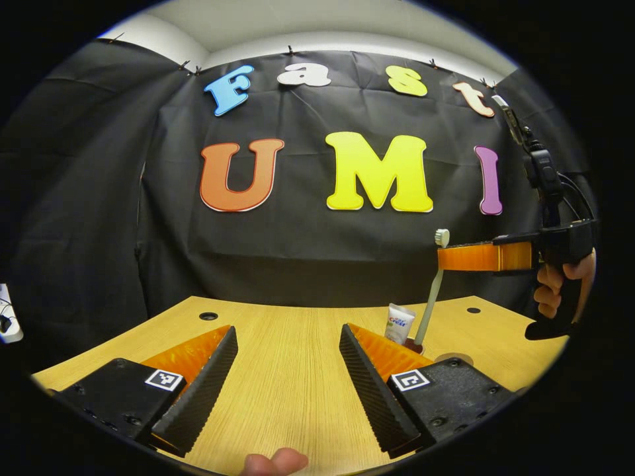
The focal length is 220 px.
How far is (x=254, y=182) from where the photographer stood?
0.628 metres

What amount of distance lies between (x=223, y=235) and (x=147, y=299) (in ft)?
1.343

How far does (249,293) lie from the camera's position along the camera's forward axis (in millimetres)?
614

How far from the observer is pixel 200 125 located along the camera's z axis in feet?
1.993

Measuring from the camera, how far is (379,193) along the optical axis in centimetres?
63.2

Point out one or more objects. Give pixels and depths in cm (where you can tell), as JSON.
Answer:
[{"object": "toothpaste", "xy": [399, 324], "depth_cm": 26.0}, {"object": "toothbrush", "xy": [433, 290]}, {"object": "coaster", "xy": [466, 358]}, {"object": "bare counter", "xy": [282, 330], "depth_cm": 43.4}]

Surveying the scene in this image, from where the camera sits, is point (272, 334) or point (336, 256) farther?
point (336, 256)

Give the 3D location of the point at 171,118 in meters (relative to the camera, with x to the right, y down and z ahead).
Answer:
(-0.544, -0.541, 0.546)

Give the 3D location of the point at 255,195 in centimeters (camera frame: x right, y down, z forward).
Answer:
(-19.1, -15.3, 62.8)

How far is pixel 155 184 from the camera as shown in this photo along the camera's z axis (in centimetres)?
53.4

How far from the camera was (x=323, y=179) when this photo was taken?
632mm

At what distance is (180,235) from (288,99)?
2.233 ft

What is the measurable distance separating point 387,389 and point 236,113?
2.893ft

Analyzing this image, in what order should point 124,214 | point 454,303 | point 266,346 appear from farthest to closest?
point 454,303 > point 124,214 > point 266,346

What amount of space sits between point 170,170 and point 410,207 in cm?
81.1

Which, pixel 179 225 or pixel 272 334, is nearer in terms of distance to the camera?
pixel 272 334

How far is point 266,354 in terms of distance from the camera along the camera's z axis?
0.331m

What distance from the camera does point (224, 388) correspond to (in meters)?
0.211
